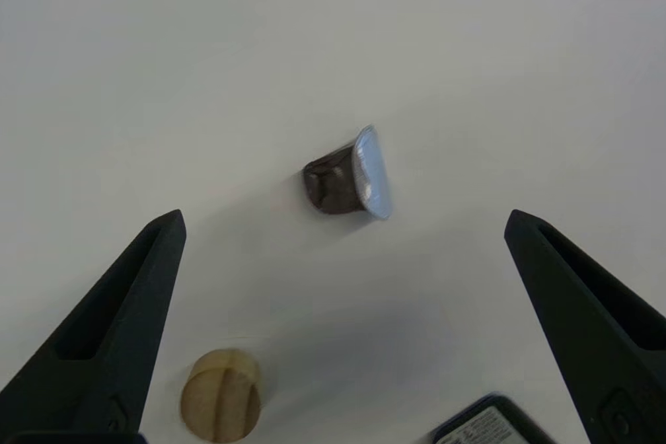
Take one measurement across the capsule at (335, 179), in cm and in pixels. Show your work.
True span: about 3.3 cm
Edge pixels: (303, 185), (385, 170)
Apparent span = sqrt((385 - 303)^2 + (185 - 170)^2) = 83 px
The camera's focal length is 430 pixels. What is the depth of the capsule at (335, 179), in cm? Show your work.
Distance = focal length * true span / apparent span = 430 * 3.3 / 83 = 17.1 cm
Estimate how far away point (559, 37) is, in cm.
17.5
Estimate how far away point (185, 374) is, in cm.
18.5
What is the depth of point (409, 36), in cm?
17.3
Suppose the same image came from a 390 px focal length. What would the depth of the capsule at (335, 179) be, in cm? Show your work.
Distance = focal length * true span / apparent span = 390 * 3.3 / 83 = 15.5 cm
